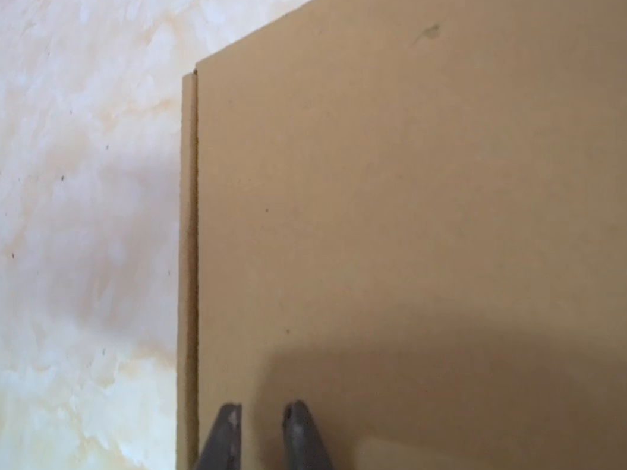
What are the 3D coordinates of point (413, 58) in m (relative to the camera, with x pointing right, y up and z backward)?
(0.026, 0.045, -0.110)

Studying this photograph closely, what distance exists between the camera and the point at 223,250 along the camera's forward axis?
4.90 inches

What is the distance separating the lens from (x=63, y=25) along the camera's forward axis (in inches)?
11.76

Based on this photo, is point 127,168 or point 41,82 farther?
point 41,82

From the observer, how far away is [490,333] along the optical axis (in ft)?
0.294

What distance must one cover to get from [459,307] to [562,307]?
0.018m

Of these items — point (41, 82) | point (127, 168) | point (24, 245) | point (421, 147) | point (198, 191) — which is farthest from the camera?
point (41, 82)

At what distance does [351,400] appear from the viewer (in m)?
0.098

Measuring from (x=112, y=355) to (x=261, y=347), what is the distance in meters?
0.133

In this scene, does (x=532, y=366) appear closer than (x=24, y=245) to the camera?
Yes

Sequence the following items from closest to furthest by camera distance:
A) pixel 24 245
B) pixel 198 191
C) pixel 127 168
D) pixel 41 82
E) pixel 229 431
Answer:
pixel 229 431 → pixel 198 191 → pixel 127 168 → pixel 24 245 → pixel 41 82

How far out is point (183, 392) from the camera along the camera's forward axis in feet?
0.392

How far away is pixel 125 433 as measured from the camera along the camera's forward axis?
190mm

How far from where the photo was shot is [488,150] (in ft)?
0.318

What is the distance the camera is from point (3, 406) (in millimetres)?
235

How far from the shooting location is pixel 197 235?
131mm

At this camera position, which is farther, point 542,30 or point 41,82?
point 41,82

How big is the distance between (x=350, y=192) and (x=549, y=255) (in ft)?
0.149

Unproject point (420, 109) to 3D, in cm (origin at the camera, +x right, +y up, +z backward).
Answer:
(2.7, 3.1, -10.6)

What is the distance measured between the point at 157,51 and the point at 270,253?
0.608 ft

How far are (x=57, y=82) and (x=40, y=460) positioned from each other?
24.6 centimetres

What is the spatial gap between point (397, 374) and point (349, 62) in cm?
8.1

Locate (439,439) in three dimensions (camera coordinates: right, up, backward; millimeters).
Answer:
(25, -38, -89)
